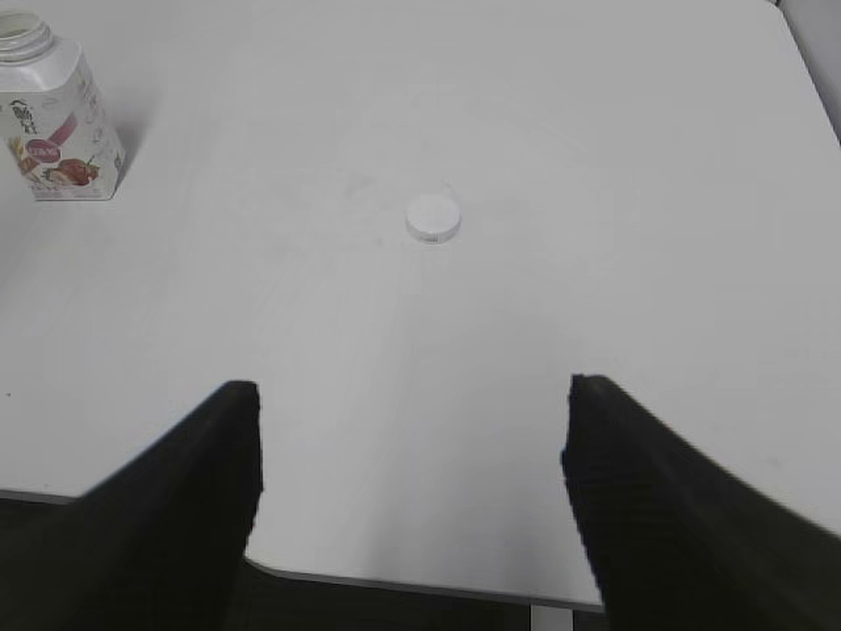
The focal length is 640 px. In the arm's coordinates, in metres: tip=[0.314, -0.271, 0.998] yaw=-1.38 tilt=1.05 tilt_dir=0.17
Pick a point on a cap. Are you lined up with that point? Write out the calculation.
Cap: at (432, 218)
Where the gripper would land, going straight down: (392, 628)
Gap right in the picture: about 0.025 m
Gap up in the picture: about 0.258 m
Picture right, in the arm's axes = (cos(yaw), sin(yaw)) = (cos(-1.38), sin(-1.38)) = (0.190, -0.982)
Picture up, in the arm's axes = (-sin(yaw), cos(yaw)) = (0.982, 0.190)
Move = gap right * picture right + gap up * picture up = 0.025 * (0.190, -0.982) + 0.258 * (0.982, 0.190) = (0.258, 0.024) m
New position = tip + move = (0.314, -0.271) + (0.258, 0.024) = (0.572, -0.247) m
Distance to move = sqrt(0.258^2 + 0.024^2) = 0.259 m
Lined up (within 0.02 m)? 0.259 >= 0.02, so no
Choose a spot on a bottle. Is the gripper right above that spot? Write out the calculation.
Bottle: at (57, 125)
Where the gripper would land, going straight down: (392, 628)
Gap right in the picture: about -0.211 m
Gap up in the picture: about 0.270 m
Picture right, in the arm's axes = (cos(yaw), sin(yaw)) = (cos(-1.38), sin(-1.38)) = (0.190, -0.982)
Picture up, in the arm's axes = (-sin(yaw), cos(yaw)) = (0.982, 0.190)
Move = gap right * picture right + gap up * picture up = -0.211 * (0.190, -0.982) + 0.270 * (0.982, 0.190) = (0.225, 0.259) m
New position = tip + move = (0.314, -0.271) + (0.225, 0.259) = (0.539, -0.012) m
Distance to move = sqrt(0.225^2 + 0.259^2) = 0.343 m
Lined up (within 0.02 m)? 0.343 >= 0.02, so no
